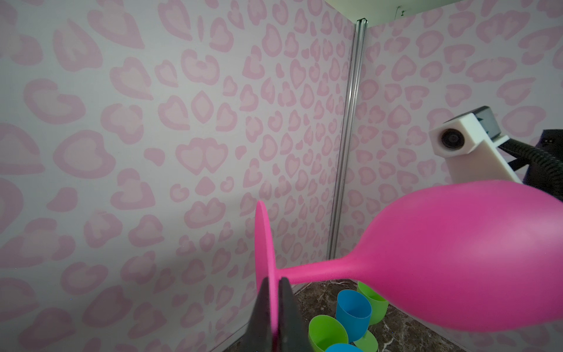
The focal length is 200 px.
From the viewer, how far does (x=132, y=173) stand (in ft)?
1.18

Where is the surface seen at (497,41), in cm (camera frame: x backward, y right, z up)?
(-52.9, 60.2, 33.7)

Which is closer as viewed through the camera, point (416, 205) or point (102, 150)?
point (416, 205)

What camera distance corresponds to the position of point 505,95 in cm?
53.1

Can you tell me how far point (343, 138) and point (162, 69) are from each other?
2.229 feet

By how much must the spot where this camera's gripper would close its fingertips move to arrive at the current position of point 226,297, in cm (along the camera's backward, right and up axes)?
(-46.3, -13.3, -26.9)

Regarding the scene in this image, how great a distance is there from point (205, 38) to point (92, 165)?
0.31 m

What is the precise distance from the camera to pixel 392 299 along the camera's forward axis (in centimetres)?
11.2

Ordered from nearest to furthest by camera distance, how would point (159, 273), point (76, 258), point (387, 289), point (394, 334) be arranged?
point (387, 289), point (76, 258), point (159, 273), point (394, 334)

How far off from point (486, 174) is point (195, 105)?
454 mm

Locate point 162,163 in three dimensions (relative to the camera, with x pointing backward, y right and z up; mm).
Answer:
(-391, -221, 24)

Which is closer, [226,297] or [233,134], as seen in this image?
[233,134]

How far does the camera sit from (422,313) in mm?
106

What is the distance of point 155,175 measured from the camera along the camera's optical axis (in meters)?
0.39

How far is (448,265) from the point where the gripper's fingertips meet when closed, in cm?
8.8

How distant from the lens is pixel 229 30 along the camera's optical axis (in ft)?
1.44

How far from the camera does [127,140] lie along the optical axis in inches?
13.65

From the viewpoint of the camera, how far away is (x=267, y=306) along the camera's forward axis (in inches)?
2.88

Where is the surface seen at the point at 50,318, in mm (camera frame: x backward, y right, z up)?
(-314, -358, -214)

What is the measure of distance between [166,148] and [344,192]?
73.0 cm

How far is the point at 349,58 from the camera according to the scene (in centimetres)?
76.5

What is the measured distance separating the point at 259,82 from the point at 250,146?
0.16 m

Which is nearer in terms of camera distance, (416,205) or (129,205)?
(416,205)

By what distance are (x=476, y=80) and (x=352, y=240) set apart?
656 millimetres

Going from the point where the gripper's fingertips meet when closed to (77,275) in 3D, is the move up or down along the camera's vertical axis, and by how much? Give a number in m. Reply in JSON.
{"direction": "down", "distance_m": 0.104}

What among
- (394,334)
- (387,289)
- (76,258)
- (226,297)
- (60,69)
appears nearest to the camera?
(387,289)

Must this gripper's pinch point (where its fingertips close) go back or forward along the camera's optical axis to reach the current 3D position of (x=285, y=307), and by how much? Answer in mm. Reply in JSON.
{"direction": "back", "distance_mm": 22}
